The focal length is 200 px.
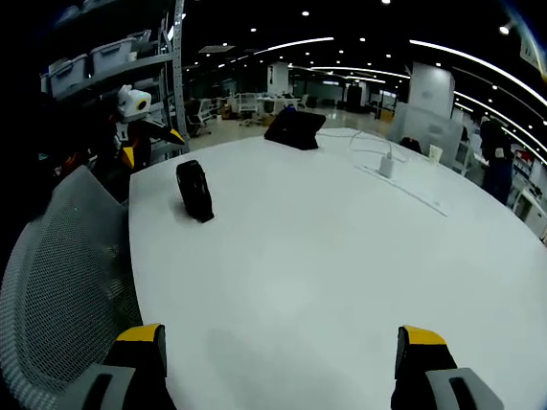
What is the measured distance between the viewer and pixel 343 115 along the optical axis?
15.198 ft

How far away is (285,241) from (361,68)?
6291mm

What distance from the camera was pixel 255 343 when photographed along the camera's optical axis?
0.160 m

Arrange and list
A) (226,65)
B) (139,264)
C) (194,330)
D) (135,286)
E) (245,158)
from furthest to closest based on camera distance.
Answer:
(226,65)
(245,158)
(139,264)
(135,286)
(194,330)

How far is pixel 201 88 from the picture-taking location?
4.636 metres

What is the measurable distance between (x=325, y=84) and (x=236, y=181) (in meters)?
5.808

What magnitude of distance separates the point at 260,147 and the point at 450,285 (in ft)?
2.101

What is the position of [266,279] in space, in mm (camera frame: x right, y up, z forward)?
(-8, -87, 228)

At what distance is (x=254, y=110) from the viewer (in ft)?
12.884

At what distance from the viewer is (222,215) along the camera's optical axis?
1.107 ft

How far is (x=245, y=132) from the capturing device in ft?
11.152

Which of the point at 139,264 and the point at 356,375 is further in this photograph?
the point at 139,264

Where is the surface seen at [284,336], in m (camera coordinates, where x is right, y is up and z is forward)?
(0.009, -0.127, 0.167)

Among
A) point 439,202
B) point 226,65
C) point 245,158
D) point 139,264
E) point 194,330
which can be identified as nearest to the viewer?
point 194,330

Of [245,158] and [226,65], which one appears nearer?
[245,158]

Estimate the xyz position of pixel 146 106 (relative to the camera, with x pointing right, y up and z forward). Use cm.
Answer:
(-28.0, 22.5, 34.7)

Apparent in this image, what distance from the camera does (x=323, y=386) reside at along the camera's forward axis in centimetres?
12.1

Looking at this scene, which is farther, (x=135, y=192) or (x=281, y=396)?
(x=135, y=192)

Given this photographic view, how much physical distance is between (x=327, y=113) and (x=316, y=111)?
0.268m

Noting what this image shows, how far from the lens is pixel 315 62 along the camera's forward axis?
4788mm

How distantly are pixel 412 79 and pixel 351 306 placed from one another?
5.360 meters

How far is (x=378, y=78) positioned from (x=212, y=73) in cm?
456.4

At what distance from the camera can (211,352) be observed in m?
0.149
